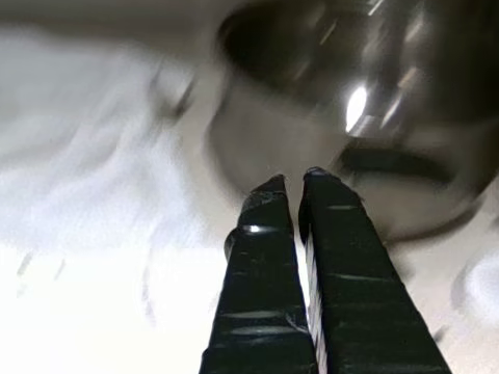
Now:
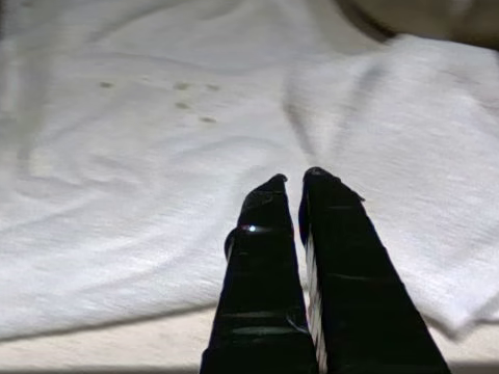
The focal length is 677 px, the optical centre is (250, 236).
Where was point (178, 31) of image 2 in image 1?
[32, 193]
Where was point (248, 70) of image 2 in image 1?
[106, 248]
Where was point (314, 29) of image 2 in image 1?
[186, 197]
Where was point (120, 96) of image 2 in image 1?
out of view
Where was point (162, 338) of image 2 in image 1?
out of view
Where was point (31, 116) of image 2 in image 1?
out of view
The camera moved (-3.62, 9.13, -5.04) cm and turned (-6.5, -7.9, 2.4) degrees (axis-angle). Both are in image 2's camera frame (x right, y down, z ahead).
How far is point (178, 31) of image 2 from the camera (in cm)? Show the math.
In image 1: (32, 193)
Lens distortion: small
Without the rotation = (32, 193) rotated by (6.5, 7.9, -2.4) degrees = (126, 125)
Shift in y = 125 - 31 = 94 px
Pixels from centre = 125 - 236 = -111 px
Depth = (focal length * move down - pixels from centre * move ahead) / shift = (677 * 9.13 - (-111) * (-5.04)) / 94 = (6181.01 - 559.44) / 94 = 5621.57 / 94 = 59.8 cm
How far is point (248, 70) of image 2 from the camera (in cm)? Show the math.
In image 1: (106, 248)
Lens distortion: small
Without the rotation = (106, 248) rotated by (6.5, 7.9, -2.4) degrees = (200, 175)
Shift in y = 175 - 70 = 105 px
Pixels from centre = 175 - 236 = -61 px
Depth = (focal length * move down - pixels from centre * move ahead) / shift = (677 * 9.13 - (-61) * (-5.04)) / 105 = (6181.01 - 307.44) / 105 = 5873.57 / 105 = 55.9 cm
